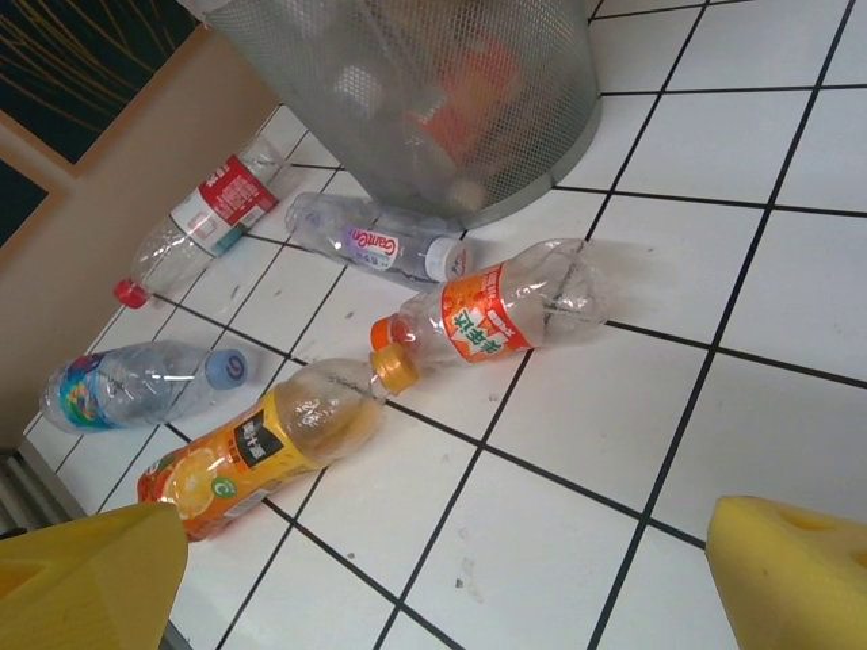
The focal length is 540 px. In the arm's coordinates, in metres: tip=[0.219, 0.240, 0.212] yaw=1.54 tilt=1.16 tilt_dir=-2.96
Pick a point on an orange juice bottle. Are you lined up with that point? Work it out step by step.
Orange juice bottle: pixel (317, 416)
Going straight down, the gripper lands at: (644, 647)
Gap right in the picture ≈ -0.155 m
Gap up in the picture ≈ 0.126 m
Picture right, in the arm's axes = (cos(yaw), sin(yaw)) = (cos(1.54), sin(1.54)) = (0.031, 1.000)
Picture up, in the arm's axes = (-sin(yaw), cos(yaw)) = (-1.000, 0.031)
Move = gap right * picture right + gap up * picture up = -0.155 * (0.031, 1.000) + 0.126 * (-1.000, 0.031) = (-0.131, -0.151) m
Goal = tip + move = (0.219, 0.240) + (-0.131, -0.151) = (0.088, 0.089) m
Distance to move = sqrt((-0.131)^2 + (-0.151)^2) = 0.200 m
Lined up (within 0.02 m)? 0.200 >= 0.02, so no
